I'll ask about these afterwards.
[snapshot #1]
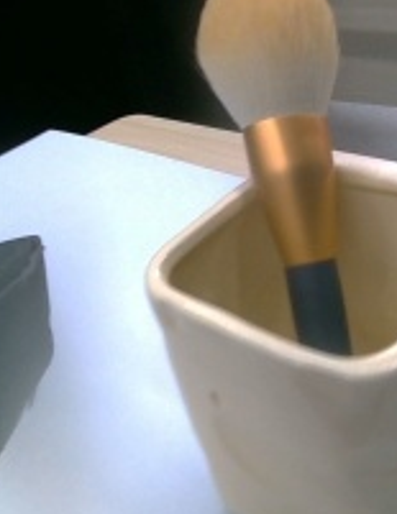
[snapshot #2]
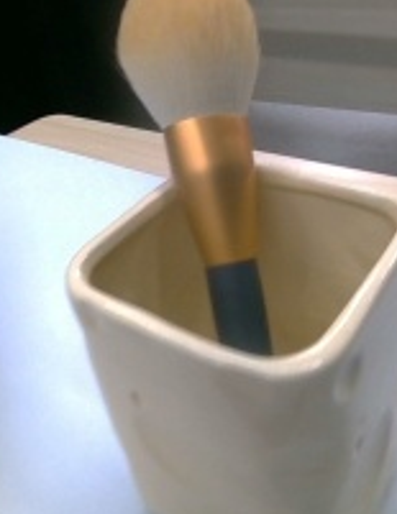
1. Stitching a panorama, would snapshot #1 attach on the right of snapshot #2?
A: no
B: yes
A
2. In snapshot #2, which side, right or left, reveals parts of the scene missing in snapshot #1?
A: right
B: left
A
